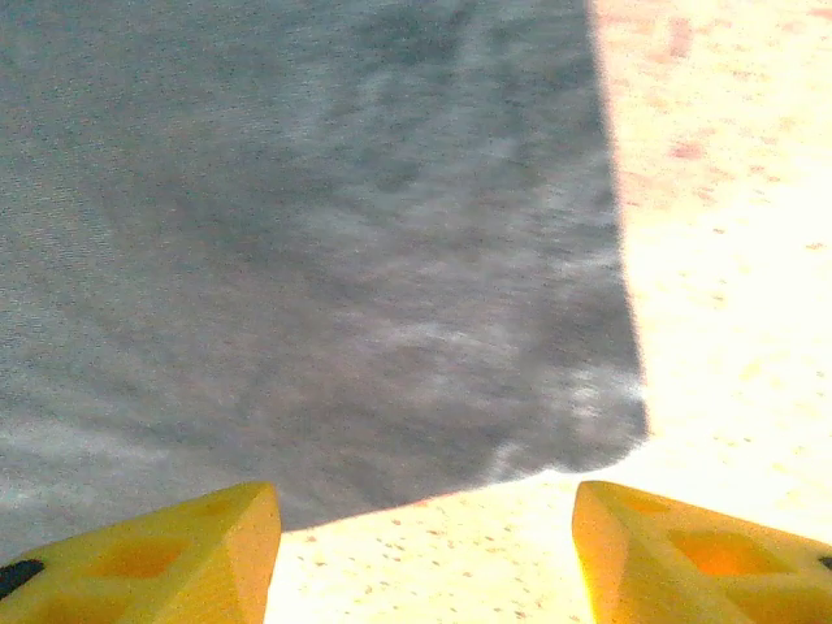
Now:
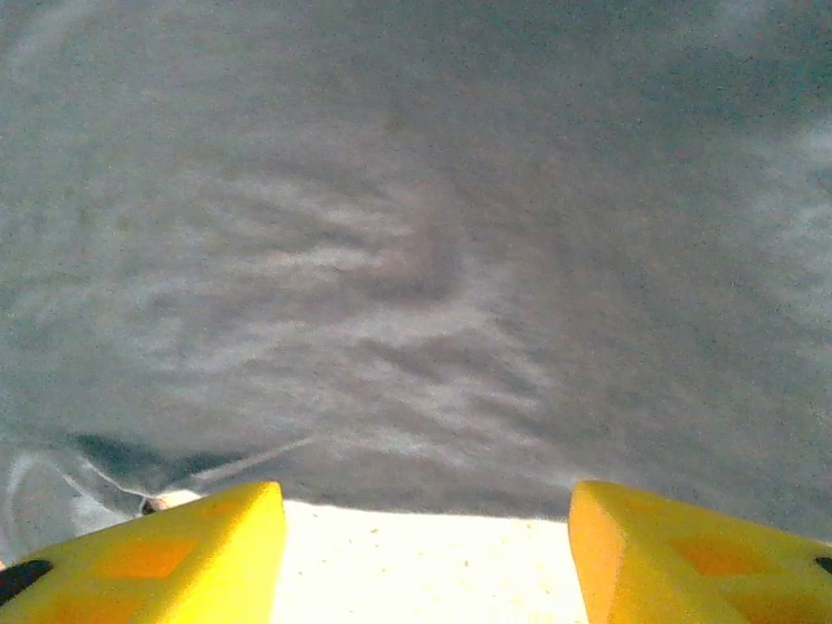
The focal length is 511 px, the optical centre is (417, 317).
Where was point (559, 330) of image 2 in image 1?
[188, 459]
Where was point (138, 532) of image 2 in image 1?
on the gripper
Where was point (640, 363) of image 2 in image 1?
[285, 477]
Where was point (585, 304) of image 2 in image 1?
[205, 428]
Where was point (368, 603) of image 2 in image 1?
out of view
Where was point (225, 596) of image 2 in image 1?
on the gripper
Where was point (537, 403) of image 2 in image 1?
hidden
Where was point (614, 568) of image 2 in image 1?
on the gripper
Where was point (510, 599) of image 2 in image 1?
out of view
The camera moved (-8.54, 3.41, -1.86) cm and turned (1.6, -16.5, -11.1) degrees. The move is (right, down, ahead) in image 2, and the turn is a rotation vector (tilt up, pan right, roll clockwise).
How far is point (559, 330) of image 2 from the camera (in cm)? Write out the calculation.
In image 1: (188, 459)
Lens distortion: small
Corrected for the turn = (188, 459) rotated by (-1.6, 16.5, 11.1) degrees = (325, 432)
Shift in x = 325 - 559 = -234 px
Pixels from centre = 325 - 417 = -92 px
Depth = (focal length * move right - pixels from centre * move ahead) / shift = (511 * (-8.54) - (-92) * (-1.86)) / (-234) = (-4363.94 - 171.12) / (-234) = -4535.06 / (-234) = 19.4 cm
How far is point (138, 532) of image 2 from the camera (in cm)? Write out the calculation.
In image 1: it moves with the camera, so can't triangulate
Depth ≈ 7.1 cm
